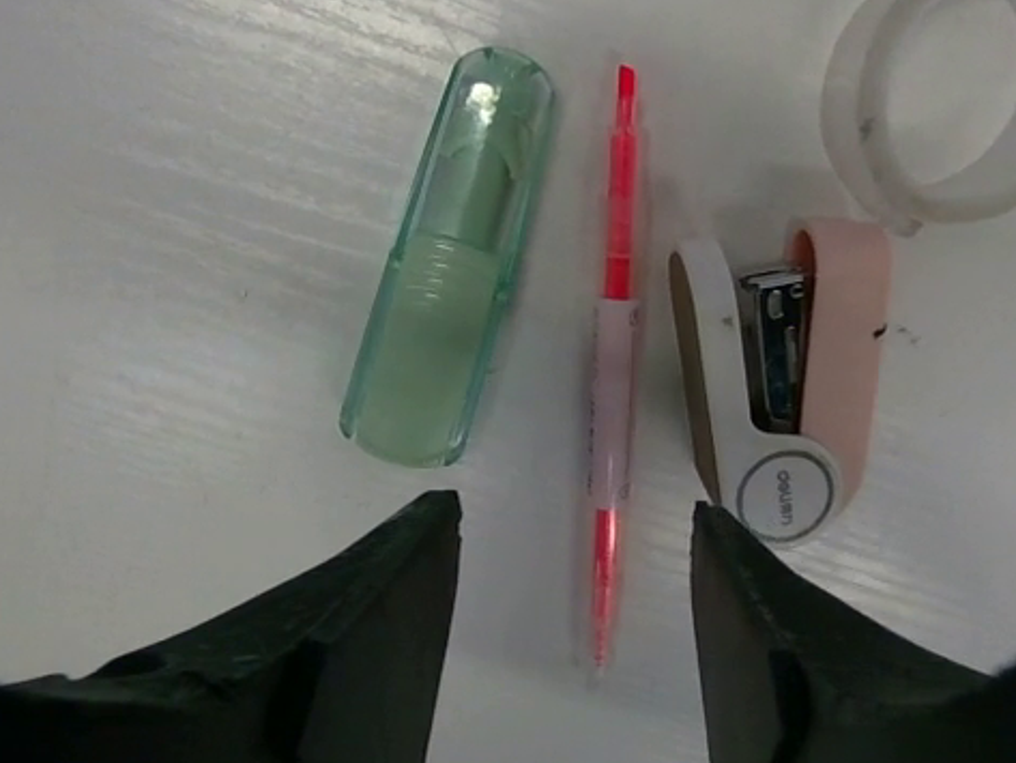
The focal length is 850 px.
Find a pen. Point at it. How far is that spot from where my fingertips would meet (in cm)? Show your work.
Where the fingertips would meet: pixel (569, 519), depth ≈ 14.9 cm
Pen: pixel (619, 308), depth ≈ 18.0 cm
Ahead = object depth − fingertip depth = 18.0 − 14.9 = 3.1 cm
Right of the fingertips ≈ 0.9 cm
Down from the fingertips ≈ -4.1 cm
Straight-line distance = √(ahead² + right² + down²) = √(3.1² + 0.9² + (-4.1)²) = 5.2 cm
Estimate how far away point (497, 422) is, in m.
0.192
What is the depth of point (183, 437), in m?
0.186
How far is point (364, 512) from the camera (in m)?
0.196
